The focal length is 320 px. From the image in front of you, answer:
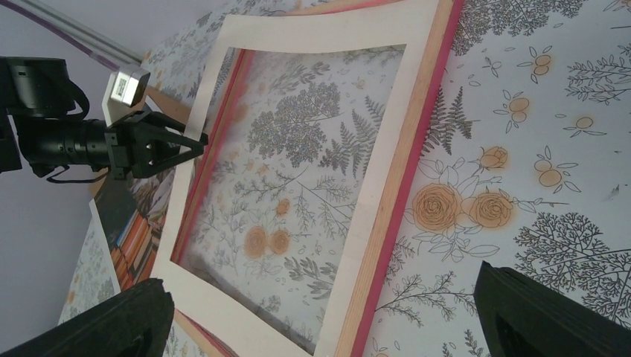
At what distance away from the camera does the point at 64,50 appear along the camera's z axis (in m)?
0.77

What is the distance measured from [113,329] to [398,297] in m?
0.23

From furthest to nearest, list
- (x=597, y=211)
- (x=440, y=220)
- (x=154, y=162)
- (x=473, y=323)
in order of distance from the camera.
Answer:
(x=154, y=162) → (x=440, y=220) → (x=473, y=323) → (x=597, y=211)

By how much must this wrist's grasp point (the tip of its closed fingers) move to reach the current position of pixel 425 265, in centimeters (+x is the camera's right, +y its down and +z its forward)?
(8.4, 3.3, 15.6)

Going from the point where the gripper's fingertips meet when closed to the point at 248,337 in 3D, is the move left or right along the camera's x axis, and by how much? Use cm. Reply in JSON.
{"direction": "left", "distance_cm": 7.5}

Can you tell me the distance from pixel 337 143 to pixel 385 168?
0.265 ft

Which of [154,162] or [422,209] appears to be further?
[154,162]

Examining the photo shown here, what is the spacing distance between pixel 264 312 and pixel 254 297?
2.3cm

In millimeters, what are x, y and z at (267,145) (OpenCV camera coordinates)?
(-64, -47, 416)

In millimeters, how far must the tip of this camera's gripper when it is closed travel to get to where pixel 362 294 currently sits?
170

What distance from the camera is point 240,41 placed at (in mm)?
466

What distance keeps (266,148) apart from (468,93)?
244 millimetres

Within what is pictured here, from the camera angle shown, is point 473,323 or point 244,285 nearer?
point 473,323

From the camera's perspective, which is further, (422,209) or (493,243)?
(422,209)

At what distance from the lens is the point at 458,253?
0.24 m

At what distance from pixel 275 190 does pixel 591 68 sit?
30.3cm

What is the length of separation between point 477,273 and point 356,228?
100 mm

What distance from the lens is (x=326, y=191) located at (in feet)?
1.10

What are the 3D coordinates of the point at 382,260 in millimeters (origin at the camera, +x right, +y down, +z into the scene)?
(53, 64, 258)

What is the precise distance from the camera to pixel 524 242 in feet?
0.70

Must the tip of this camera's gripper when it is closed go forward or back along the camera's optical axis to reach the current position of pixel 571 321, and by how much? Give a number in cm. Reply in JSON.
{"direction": "back", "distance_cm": 3.2}

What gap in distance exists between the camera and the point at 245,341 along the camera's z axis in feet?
1.12

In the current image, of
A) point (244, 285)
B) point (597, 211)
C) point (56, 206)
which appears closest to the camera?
point (597, 211)

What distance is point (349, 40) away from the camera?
1.197ft

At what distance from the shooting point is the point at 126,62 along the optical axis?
34.02 inches

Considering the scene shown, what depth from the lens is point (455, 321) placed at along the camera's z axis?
0.23 m

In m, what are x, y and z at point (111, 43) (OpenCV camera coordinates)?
(-0.536, -0.359, 0.824)
